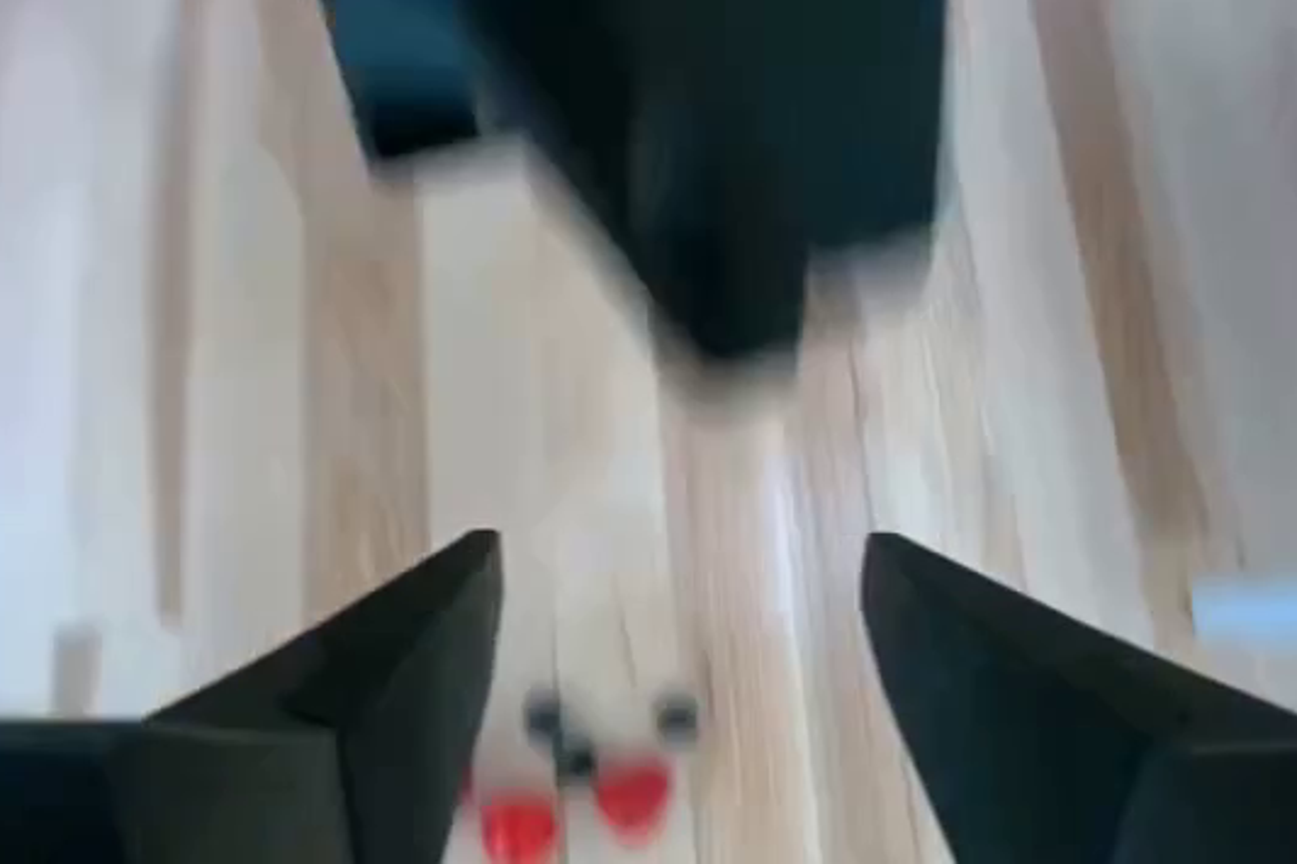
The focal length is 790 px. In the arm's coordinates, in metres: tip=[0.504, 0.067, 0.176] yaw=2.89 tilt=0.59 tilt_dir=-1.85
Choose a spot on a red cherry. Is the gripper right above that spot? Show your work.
Red cherry: at (519, 816)
Going straight down, the gripper lands at: (634, 594)
Error right in the image ≈ -0.039 m
Error up in the image ≈ -0.071 m
Image right, in the arm's axes = (cos(yaw), sin(yaw)) = (cos(2.89), sin(2.89)) = (-0.969, 0.249)
Image up, in the arm's axes = (-sin(yaw), cos(yaw)) = (-0.249, -0.969)
Move = error right × image right + error up × image up = -0.039 × (-0.969, 0.249) + (-0.071) × (-0.249, -0.969) = (0.055, 0.059) m
Target = tip + move = (0.504, 0.067) + (0.055, 0.059) = (0.559, 0.126) m
Distance to move = √(0.055² + 0.059²) = 0.081 m
Lined up (within 0.02 m)? 0.081 ≥ 0.02, so no
